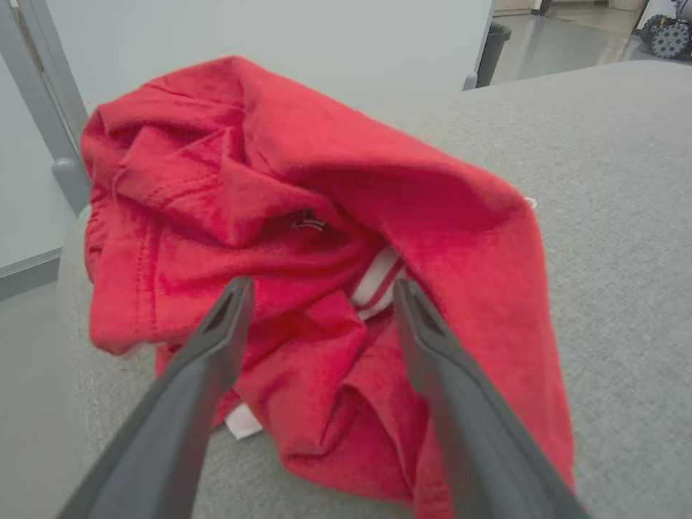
deeper of the spot at (34, 425) and the spot at (17, 491): the spot at (34, 425)
deeper of the spot at (528, 336) and the seat at (641, 217): the seat at (641, 217)
deeper of the spot at (114, 308) and the spot at (578, 405): the spot at (578, 405)
the spot at (223, 483) camera range: 12.7 centimeters
the spot at (588, 496) depth value: 12.6 centimeters
